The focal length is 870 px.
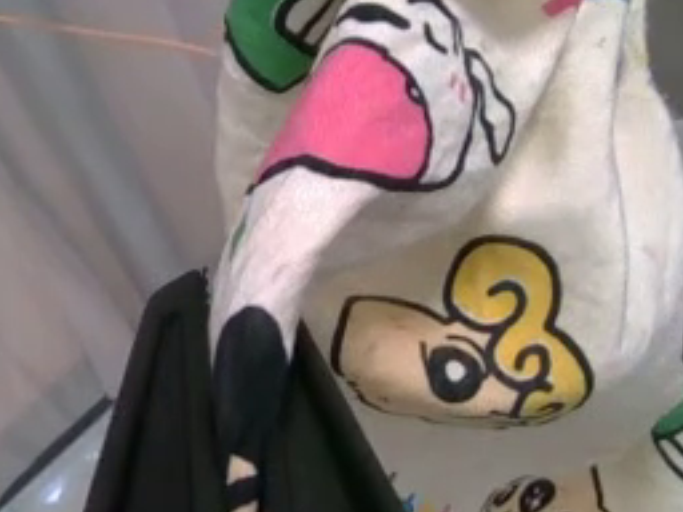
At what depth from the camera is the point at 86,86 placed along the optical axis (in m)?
1.317

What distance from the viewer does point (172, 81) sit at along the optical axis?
148.4 cm

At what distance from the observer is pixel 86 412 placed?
62.10 inches

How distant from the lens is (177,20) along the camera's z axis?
145.7 centimetres

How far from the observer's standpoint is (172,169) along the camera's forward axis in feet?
5.077
